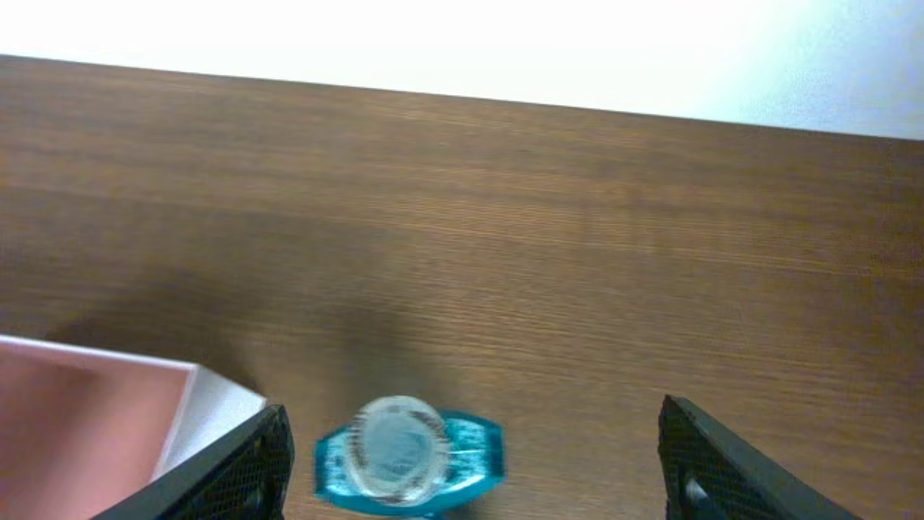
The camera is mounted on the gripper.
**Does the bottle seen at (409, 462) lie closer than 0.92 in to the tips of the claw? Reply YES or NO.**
NO

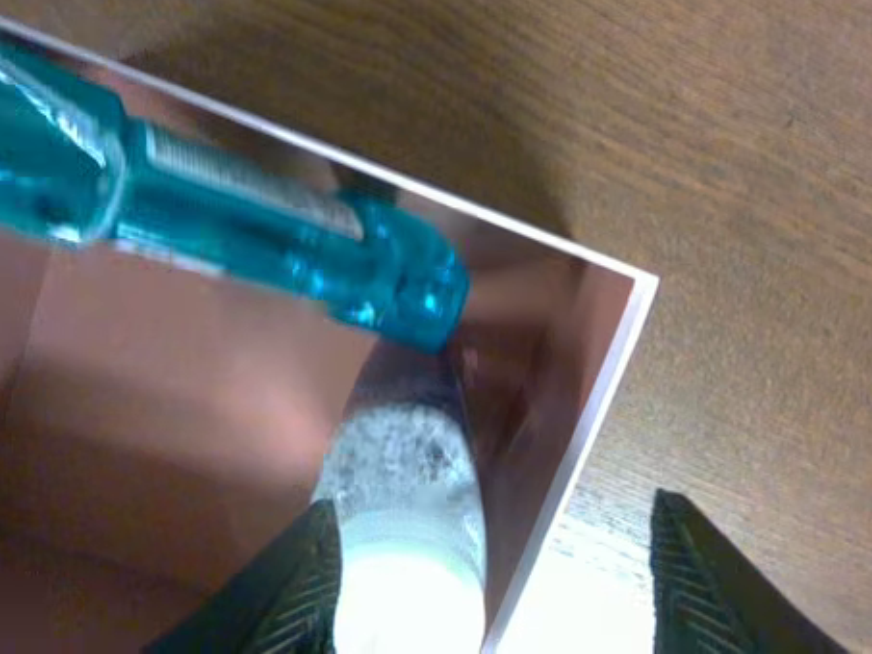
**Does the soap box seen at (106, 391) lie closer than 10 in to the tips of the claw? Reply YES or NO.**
YES

